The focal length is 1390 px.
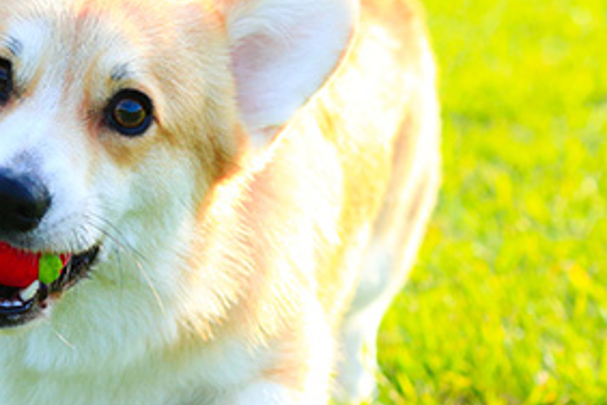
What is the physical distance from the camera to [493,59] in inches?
283

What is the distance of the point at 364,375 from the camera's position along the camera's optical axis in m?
4.30

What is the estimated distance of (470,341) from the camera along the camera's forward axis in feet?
14.7

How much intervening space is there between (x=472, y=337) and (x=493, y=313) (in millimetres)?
233

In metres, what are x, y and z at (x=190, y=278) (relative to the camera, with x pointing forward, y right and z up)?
(3.12, -0.25, -0.17)

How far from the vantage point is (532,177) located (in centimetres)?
588

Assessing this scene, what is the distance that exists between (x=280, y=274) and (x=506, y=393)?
4.13 feet

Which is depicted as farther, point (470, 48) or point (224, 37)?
point (470, 48)

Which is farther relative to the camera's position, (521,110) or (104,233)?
(521,110)

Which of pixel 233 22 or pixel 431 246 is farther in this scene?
pixel 431 246

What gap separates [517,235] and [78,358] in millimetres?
2537

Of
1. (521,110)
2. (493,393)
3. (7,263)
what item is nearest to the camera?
(7,263)

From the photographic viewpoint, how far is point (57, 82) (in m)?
2.98

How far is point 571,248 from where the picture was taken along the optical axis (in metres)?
5.19

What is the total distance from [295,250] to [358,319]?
1.11 m

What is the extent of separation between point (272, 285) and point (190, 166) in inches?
13.8

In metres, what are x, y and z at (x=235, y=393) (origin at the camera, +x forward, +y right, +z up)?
(3.19, -0.16, -0.44)

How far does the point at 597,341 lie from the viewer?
456 centimetres

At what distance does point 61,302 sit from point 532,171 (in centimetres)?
324

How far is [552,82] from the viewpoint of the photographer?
6.84 m

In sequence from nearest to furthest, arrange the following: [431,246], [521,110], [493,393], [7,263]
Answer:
1. [7,263]
2. [493,393]
3. [431,246]
4. [521,110]

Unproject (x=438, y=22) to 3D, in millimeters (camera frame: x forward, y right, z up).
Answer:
(7689, 741, 988)

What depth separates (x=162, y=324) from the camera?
3109 mm
